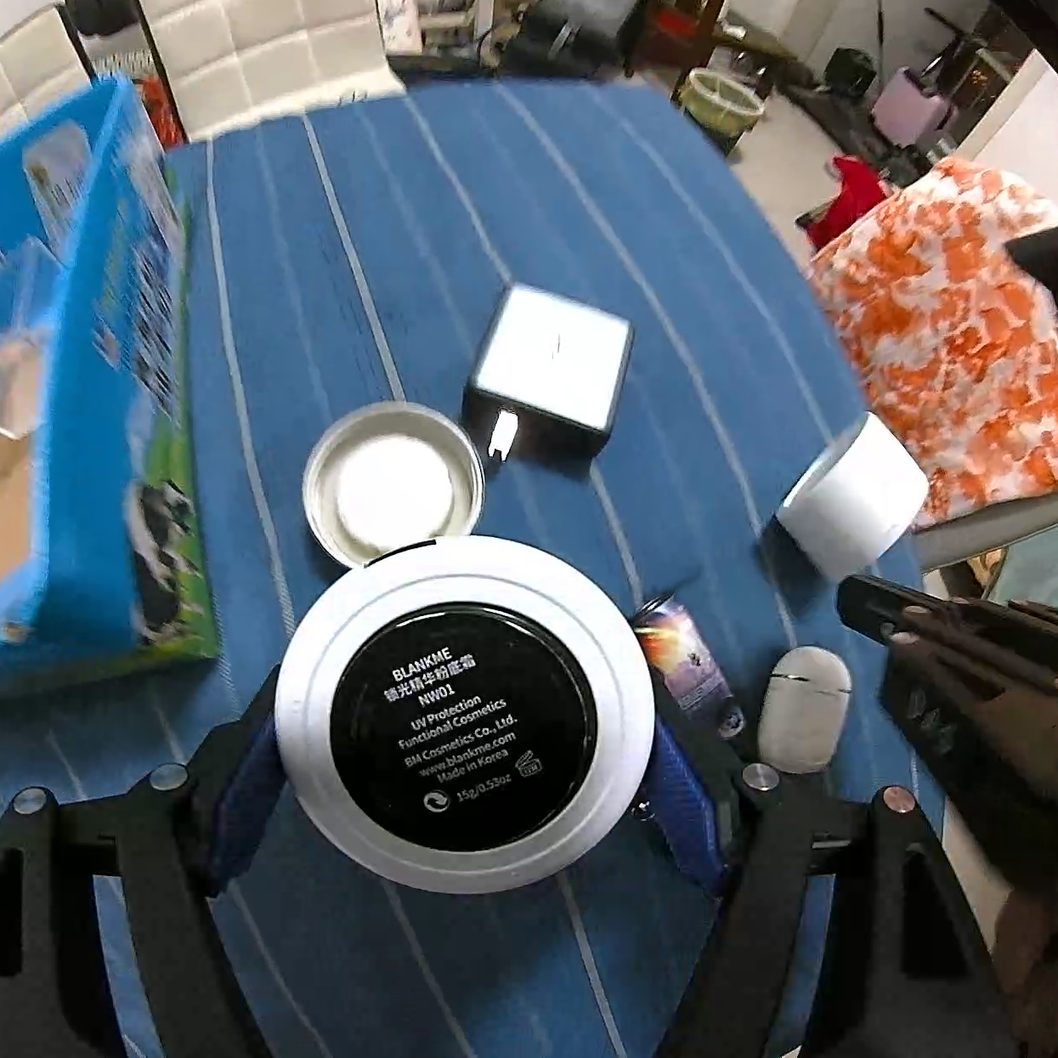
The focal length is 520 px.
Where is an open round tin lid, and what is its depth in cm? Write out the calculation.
Pixel: (394, 485)
Edge pixels: (303, 503), (476, 451)
Size in the image = sqrt((476 - 303)^2 + (503 - 451)^2) = 181 px
Actual size: about 6.7 cm
Distance from the camera = focal length * actual size / size in the image = 520 * 6.7 / 181 = 19.2 cm
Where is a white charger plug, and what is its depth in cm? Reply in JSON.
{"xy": [547, 379], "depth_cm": 19.1}
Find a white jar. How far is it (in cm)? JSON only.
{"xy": [853, 498], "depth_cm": 15.5}
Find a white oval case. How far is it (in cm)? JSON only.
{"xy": [804, 706], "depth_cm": 18.1}
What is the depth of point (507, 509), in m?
0.210
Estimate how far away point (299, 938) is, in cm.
16.8
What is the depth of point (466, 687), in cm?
8.8
